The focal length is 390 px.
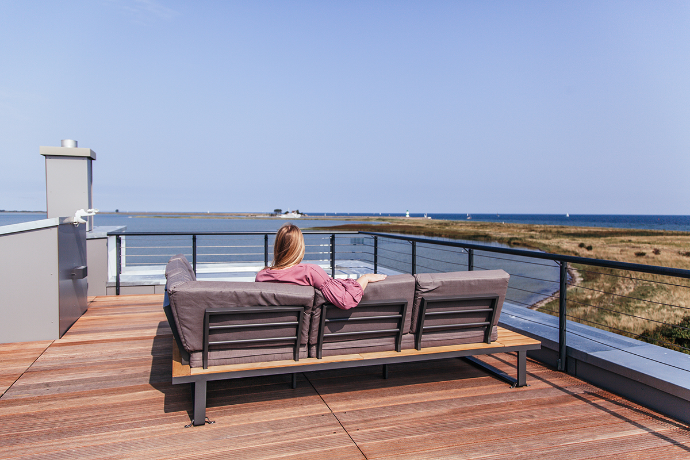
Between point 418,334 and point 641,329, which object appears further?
point 641,329

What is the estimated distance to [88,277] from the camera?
216 inches

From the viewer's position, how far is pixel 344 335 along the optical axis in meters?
2.26

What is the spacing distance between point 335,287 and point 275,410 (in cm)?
80

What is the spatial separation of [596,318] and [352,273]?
23.7 feet

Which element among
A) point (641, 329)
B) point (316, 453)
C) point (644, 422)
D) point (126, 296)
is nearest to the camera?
point (316, 453)

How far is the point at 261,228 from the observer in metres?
39.7

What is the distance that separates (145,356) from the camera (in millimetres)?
3146

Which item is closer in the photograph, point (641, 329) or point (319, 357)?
point (319, 357)

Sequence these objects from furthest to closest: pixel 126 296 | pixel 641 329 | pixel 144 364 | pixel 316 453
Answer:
pixel 641 329 > pixel 126 296 > pixel 144 364 > pixel 316 453

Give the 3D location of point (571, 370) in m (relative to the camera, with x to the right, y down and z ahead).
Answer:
(1.64, 1.01, 2.80)

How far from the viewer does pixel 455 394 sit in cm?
247

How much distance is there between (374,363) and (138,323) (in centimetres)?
299

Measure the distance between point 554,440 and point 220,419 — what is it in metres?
1.72

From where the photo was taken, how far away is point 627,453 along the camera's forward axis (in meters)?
1.79

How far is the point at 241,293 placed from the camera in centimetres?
200

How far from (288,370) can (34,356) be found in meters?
2.39

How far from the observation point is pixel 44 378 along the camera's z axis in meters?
2.66

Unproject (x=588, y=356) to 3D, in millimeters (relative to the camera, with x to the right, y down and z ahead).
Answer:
(1661, 861, 2633)

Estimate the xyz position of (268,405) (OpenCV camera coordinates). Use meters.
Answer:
(-0.46, 1.04, 2.30)

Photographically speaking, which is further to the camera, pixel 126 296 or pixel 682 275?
pixel 126 296

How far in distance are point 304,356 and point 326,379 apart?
563 millimetres

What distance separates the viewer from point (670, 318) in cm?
880
